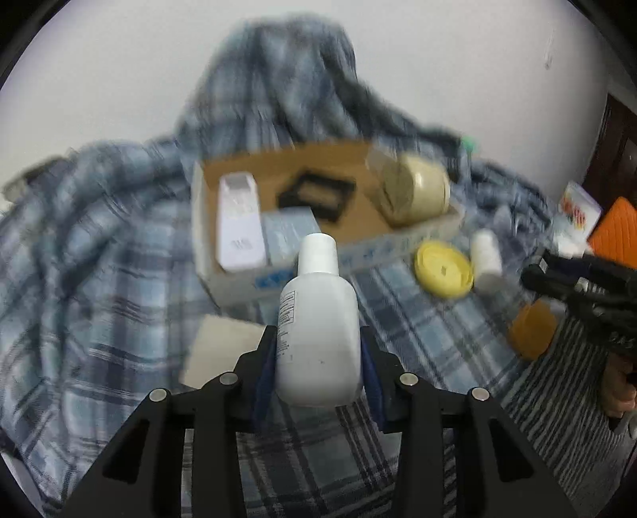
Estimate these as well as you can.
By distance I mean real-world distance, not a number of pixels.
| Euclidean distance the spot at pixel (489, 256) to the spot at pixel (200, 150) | 313 millimetres |
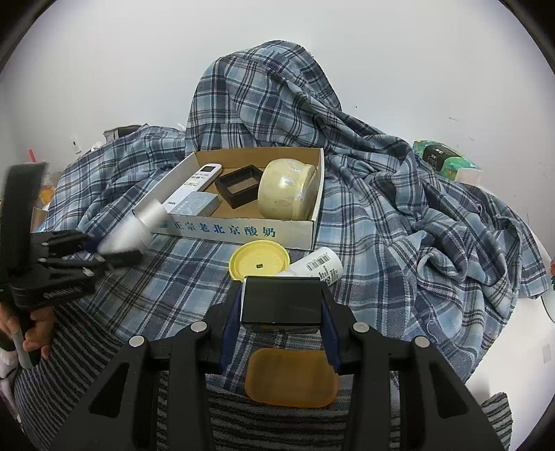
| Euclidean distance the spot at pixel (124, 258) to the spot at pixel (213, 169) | 227 millimetres |
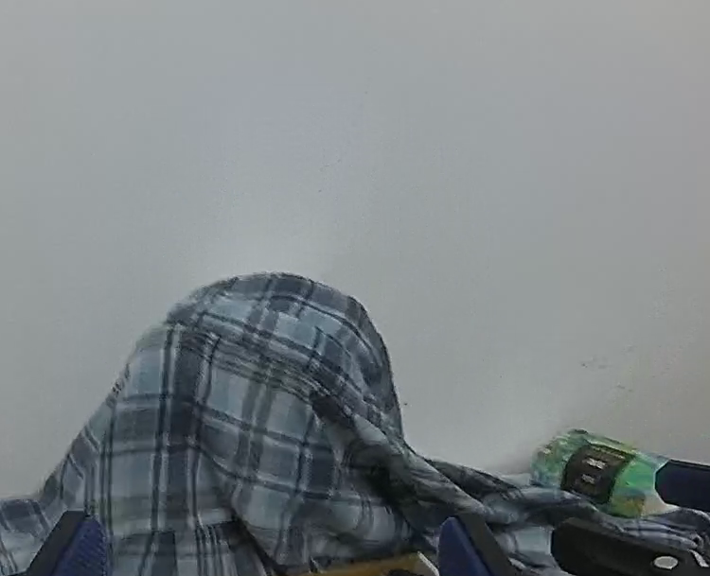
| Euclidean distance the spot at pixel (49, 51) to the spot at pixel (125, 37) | 61 millimetres |
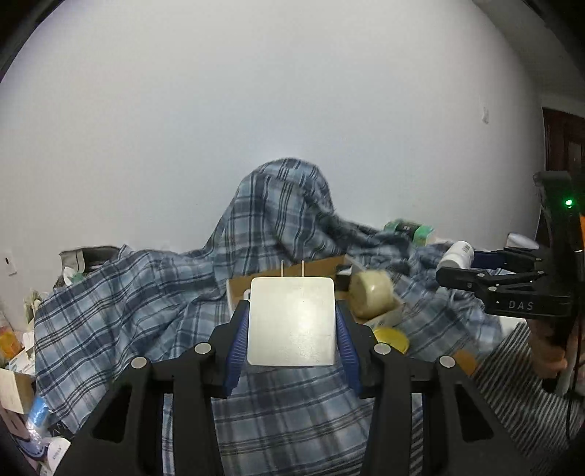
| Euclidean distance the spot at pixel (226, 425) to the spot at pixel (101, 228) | 499 millimetres |
